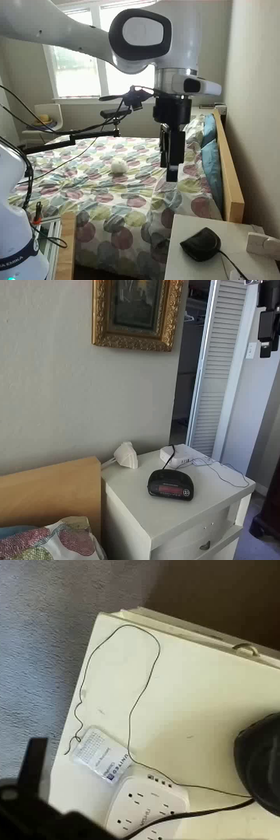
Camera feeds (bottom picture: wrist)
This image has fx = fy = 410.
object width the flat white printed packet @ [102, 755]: 3.0 inches
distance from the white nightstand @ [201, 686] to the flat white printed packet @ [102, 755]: 6.8 inches
